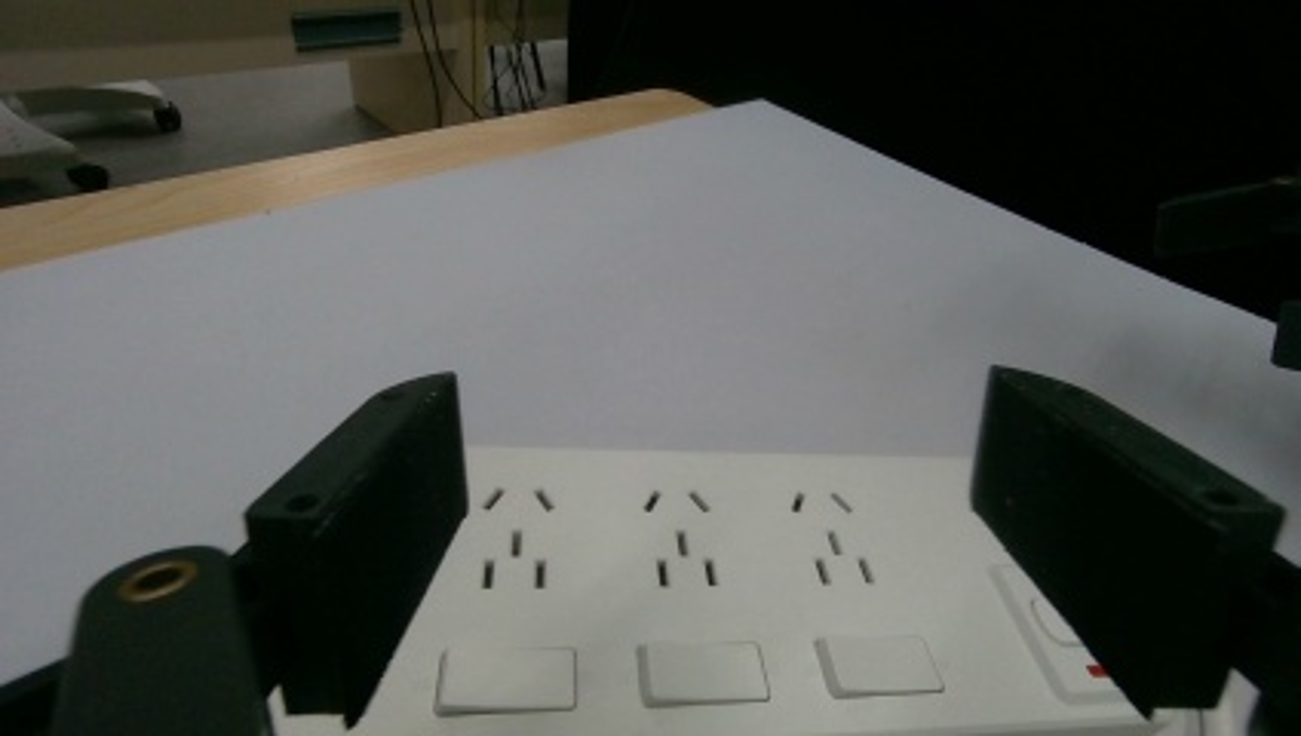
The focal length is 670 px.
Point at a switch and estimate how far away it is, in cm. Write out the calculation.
Position in the image: (495, 679)
Edges: (440, 680), (575, 680)
Apparent size = 575 - 440 = 135 px
Real size ≈ 2.9 cm
Distance from the camera = focal length × real size / apparent size = 670 × 2.9 / 135 = 14.4 cm
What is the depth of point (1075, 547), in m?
0.082
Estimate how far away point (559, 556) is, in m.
0.171
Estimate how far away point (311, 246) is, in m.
0.300
